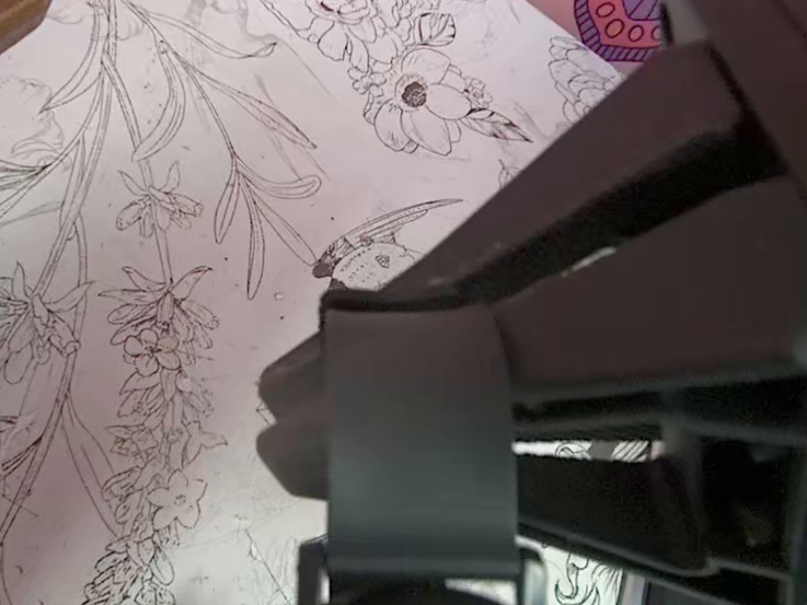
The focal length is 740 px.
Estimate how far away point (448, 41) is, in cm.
49.1
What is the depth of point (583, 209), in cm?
9.6
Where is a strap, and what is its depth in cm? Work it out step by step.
Location: (415, 368)
Endpoints: (417, 307), (423, 579)
Apparent size = sqrt((423 - 417)^2 + (579 - 307)^2) = 272 px
Physical size ≈ 3.0 cm
Depth = focal length * physical size / apparent size = 740 * 3.0 / 272 = 8.2 cm
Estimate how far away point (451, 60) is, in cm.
48.0
